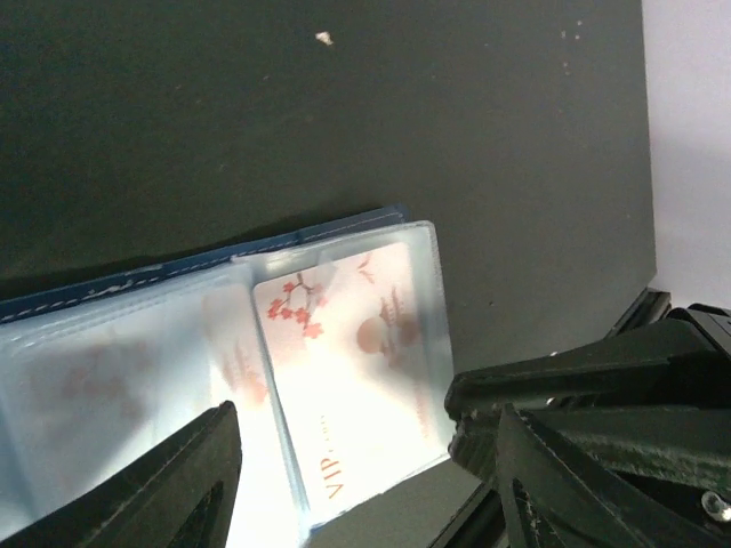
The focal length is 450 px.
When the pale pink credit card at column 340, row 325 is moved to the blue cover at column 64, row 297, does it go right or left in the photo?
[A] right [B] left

[B]

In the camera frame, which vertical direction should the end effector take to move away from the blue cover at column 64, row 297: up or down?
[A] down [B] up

[A]

